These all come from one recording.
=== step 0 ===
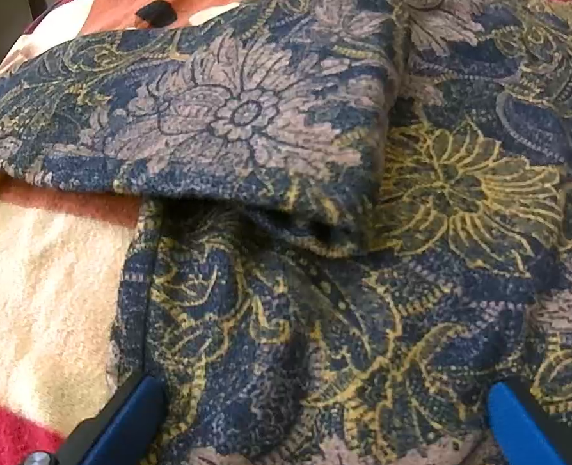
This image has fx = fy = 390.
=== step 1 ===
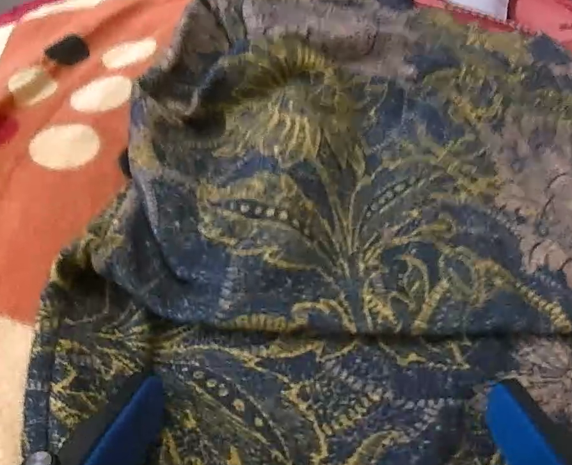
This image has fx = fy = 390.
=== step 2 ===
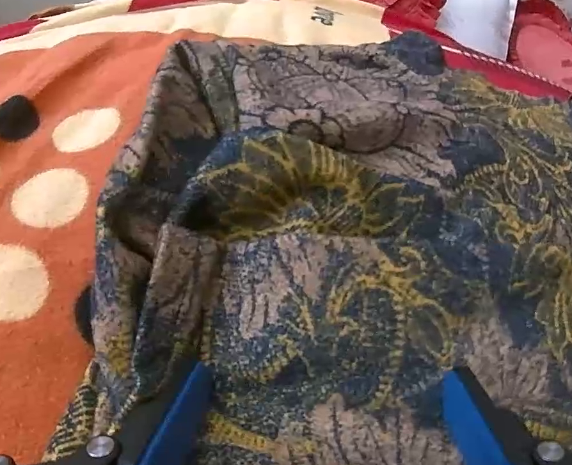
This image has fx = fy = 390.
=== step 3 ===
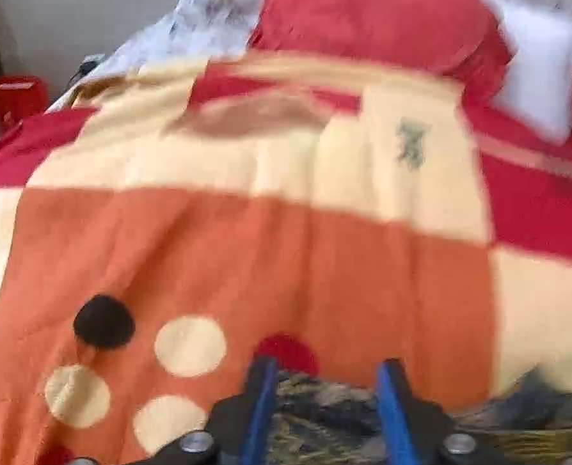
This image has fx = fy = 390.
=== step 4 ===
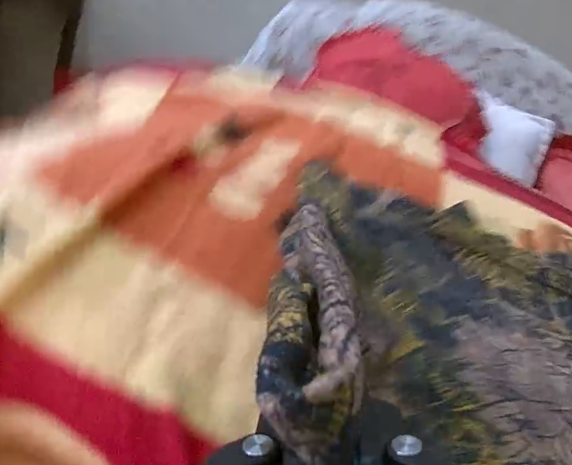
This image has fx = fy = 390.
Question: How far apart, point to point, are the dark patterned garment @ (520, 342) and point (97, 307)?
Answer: 25.2 centimeters

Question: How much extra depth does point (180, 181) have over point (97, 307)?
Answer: 10.4 centimeters

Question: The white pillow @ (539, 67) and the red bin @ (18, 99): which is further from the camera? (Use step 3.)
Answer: the red bin

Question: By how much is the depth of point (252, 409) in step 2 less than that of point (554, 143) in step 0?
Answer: 5.5 centimeters

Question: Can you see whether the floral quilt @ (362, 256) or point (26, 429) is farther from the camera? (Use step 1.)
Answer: the floral quilt @ (362, 256)

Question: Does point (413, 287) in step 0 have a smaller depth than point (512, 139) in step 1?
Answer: yes

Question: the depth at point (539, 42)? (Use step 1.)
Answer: 23.4 centimeters

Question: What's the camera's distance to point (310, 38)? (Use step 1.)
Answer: 19.2 centimeters

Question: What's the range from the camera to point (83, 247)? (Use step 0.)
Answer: 13.7 centimeters

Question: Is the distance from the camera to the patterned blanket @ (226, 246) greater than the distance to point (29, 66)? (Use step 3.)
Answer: no

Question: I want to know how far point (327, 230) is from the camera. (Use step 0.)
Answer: 12.9 centimeters

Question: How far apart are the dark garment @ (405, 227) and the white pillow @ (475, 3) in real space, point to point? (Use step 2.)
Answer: 70.1 centimeters

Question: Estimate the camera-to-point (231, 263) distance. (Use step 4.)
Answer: 23.2 centimeters

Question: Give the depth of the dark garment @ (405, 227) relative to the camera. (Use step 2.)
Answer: 14.9 centimeters

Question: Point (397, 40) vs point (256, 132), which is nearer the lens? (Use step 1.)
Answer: point (256, 132)

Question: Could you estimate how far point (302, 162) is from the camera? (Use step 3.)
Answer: 24.6 centimeters

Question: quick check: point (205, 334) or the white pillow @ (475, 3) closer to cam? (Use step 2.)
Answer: point (205, 334)

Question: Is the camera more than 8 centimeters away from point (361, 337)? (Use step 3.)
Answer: yes

